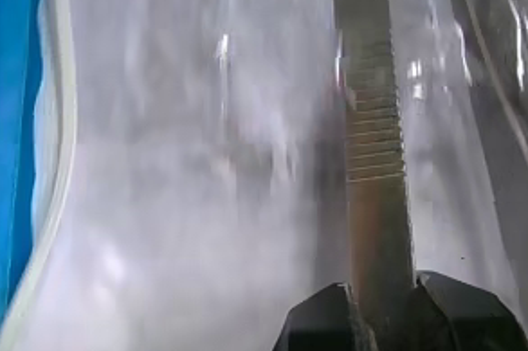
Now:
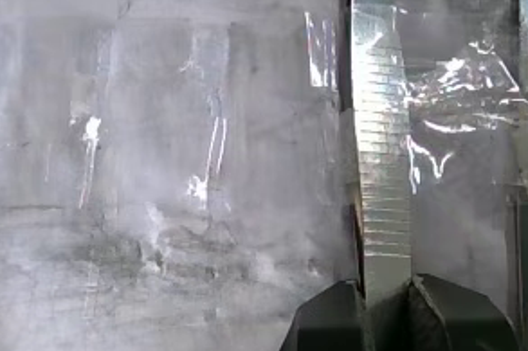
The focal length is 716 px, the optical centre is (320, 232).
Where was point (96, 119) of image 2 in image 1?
[224, 39]
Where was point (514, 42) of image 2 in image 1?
out of view
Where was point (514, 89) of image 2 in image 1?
out of view
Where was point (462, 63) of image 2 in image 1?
out of view
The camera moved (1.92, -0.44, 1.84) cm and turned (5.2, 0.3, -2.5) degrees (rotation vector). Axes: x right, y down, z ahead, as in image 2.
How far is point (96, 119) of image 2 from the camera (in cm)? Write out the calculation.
In image 1: (224, 39)
Lens distortion: small
Corrected for the turn = (224, 39) rotated by (-5.2, -0.3, 2.5) degrees = (229, 103)
Shift in x = 229 - 96 = 133 px
Pixels from centre = 229 - 320 = -91 px
Depth = (focal length * move right - pixels from centre * move ahead) / shift = (716 * 1.92 - (-91) * 1.84) / 133 = (1374.72 - (-167.44)) / 133 = 1542.16 / 133 = 11.6 cm
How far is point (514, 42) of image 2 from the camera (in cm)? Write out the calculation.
In image 1: out of view, so can't triangulate
Depth by eye: about 11.6 cm
